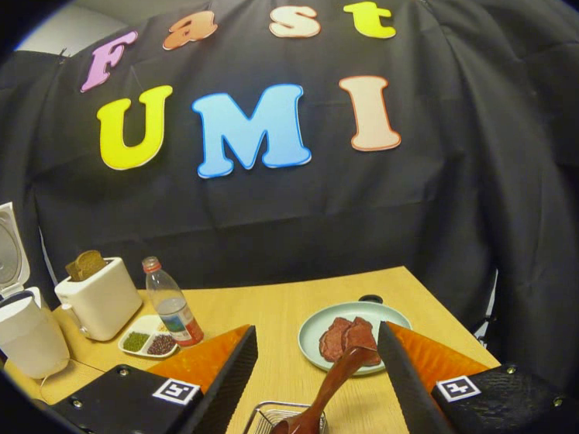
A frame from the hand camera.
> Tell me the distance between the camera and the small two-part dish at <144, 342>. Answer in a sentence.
The depth of the small two-part dish at <144, 342> is 0.403 m.
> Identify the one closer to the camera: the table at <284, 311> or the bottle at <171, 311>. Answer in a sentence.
Weighing the table at <284, 311> against the bottle at <171, 311> for camera distance, the nearer is the bottle.
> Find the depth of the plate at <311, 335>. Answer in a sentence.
Along the camera's viewing axis, the plate at <311, 335> is 0.410 m out.
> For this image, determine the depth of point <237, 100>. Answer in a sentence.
The z-distance from the camera to point <237, 100> is 0.697 m.
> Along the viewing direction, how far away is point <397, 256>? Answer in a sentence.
The estimated depth of point <397, 256> from the camera is 0.736 m.
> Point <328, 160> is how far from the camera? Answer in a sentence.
From the look of it, point <328, 160> is 0.719 m from the camera.
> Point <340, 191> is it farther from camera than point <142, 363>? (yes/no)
yes
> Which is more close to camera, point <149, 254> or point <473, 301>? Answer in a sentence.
Depth-wise, of point <149, 254> and point <473, 301>, the nearer is point <473, 301>.
